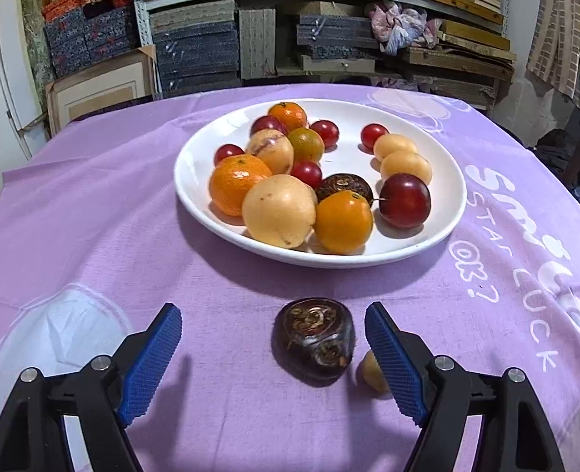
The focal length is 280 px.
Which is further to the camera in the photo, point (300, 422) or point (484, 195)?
point (484, 195)

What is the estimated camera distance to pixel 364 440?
0.368 feet

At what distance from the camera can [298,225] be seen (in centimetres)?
16.0

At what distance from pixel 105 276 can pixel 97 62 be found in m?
1.404

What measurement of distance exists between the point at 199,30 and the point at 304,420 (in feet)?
4.496

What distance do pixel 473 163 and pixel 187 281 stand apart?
0.355m

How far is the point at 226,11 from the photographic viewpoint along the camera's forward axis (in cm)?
91.4

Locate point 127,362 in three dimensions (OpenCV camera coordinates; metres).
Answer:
(-0.049, 0.039, 0.069)

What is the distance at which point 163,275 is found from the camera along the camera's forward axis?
185 millimetres

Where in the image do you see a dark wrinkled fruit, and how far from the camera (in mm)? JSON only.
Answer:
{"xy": [314, 344], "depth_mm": 130}

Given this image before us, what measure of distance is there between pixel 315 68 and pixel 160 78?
73.8 cm

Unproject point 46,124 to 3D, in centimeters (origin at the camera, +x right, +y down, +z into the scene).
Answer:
(-129.0, -59.6, 97.1)

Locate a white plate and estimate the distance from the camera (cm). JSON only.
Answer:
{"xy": [199, 190], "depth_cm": 21.6}

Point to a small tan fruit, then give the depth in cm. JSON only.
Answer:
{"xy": [370, 369], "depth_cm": 12.6}

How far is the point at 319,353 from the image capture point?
0.128m

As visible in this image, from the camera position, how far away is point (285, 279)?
0.605 ft

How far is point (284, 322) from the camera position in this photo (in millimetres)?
142

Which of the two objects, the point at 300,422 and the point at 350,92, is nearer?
the point at 300,422

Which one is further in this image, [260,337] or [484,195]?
[484,195]

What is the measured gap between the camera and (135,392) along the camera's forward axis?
6.3 centimetres
